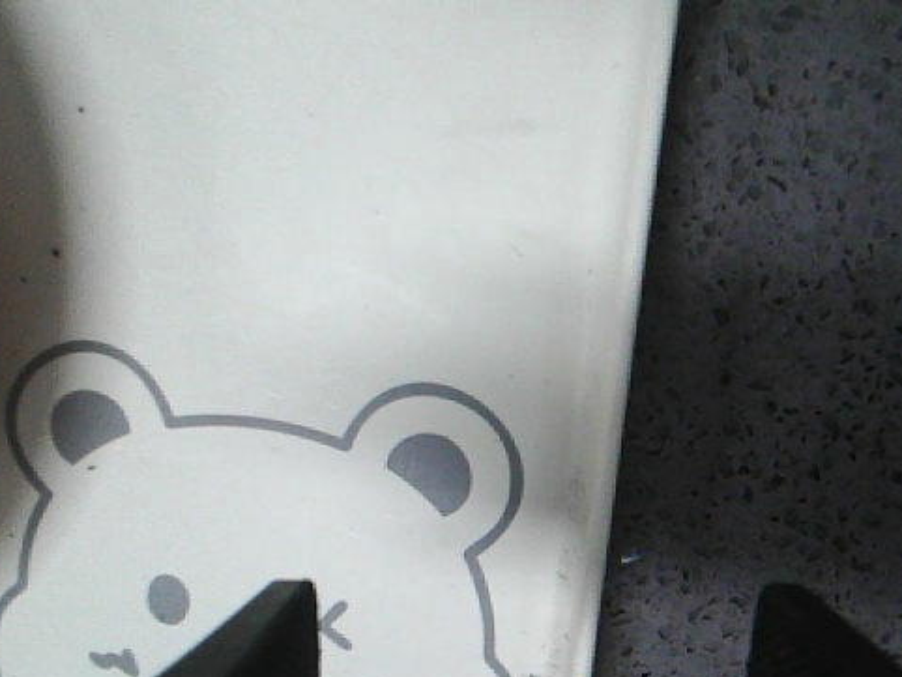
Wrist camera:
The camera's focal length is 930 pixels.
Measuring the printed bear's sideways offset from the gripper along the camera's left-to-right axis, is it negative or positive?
Negative
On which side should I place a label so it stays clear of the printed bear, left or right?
Right
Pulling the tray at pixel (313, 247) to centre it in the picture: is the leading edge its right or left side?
Right
